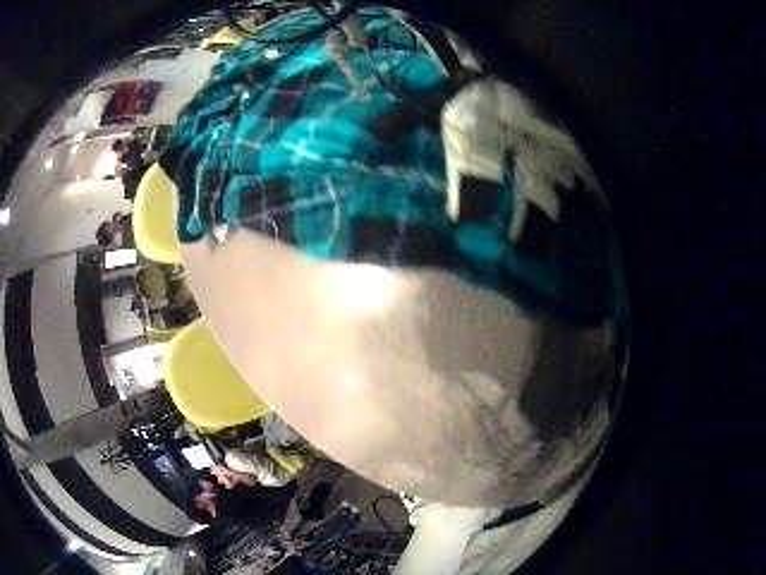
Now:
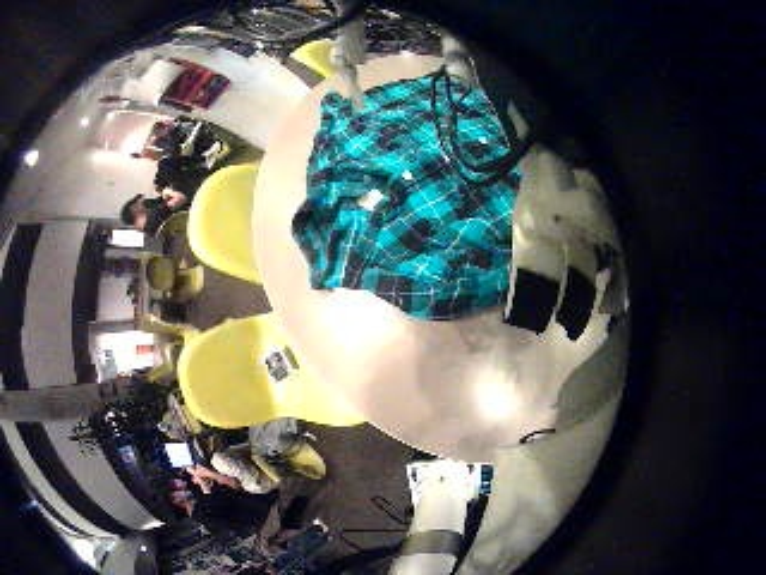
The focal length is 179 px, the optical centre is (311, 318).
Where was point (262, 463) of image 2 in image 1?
[277, 454]
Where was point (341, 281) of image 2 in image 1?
[197, 216]
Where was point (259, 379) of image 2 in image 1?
hidden
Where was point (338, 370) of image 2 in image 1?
[249, 359]
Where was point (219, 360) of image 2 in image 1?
[200, 358]
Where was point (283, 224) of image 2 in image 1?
hidden
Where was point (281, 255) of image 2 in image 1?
hidden
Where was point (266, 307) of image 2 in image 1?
hidden
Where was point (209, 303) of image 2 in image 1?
hidden
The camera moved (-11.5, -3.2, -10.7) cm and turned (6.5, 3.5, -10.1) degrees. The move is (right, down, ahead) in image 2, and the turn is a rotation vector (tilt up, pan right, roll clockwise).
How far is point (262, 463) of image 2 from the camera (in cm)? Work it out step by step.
Match in image 1: (277, 454)
Lens distortion: too large to triangulate
Estimated depth ≈ 96.3 cm
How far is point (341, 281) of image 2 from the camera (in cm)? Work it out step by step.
Match in image 1: (197, 216)
Lens distortion: too large to triangulate
Estimated depth ≈ 22.2 cm
